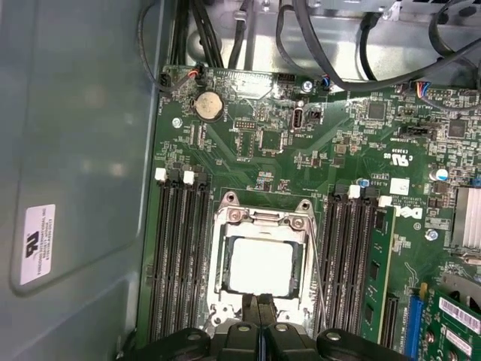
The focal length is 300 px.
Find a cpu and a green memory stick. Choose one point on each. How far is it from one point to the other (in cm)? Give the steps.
Cpu: pixel (261, 265), depth ≈ 21.5 cm
Green memory stick: pixel (379, 263), depth ≈ 19.5 cm
Gap across the image ≈ 7.7 cm
Depth gap = 21.5 − 19.5 = 2.0 cm
Straight-line distance = √(gap across the image² + depth gap²) = √(7.7² + 2.0²) = 8.0 cm
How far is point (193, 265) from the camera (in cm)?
22.4
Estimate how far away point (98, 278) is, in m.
0.17
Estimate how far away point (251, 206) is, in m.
0.22
